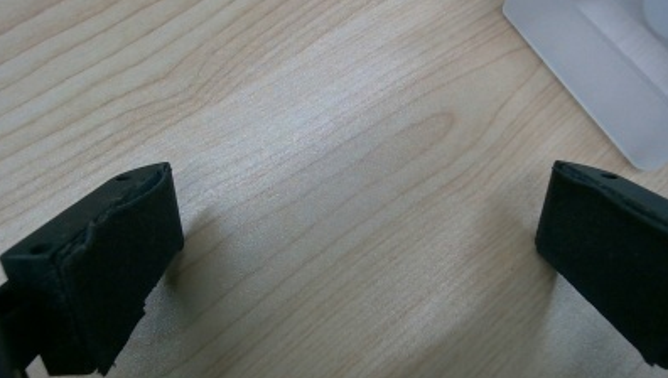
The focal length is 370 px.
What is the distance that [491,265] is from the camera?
9.3 cm

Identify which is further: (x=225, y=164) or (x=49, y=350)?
(x=225, y=164)

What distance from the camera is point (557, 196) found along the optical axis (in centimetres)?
7.5

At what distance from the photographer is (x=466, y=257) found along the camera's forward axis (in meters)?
0.09

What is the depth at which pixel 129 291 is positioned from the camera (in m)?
0.07

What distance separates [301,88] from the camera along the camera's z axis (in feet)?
0.37

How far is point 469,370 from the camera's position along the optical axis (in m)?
0.08

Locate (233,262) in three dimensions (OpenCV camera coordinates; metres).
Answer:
(-0.025, 0.019, 0.093)

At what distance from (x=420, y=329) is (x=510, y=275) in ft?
0.09

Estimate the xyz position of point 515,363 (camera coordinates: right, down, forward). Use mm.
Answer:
(42, 41, 85)

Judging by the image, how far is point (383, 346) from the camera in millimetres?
86

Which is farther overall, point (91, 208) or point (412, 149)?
point (412, 149)

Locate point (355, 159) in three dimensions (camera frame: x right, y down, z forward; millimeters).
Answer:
(6, -8, 104)

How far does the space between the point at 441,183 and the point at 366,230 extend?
0.03 metres

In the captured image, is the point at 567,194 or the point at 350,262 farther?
the point at 350,262

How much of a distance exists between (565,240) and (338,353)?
55mm

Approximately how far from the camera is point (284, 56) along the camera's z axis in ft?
0.39

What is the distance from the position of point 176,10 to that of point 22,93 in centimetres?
5.4

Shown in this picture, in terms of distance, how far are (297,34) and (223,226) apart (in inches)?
2.69

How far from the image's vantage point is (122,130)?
4.20 inches
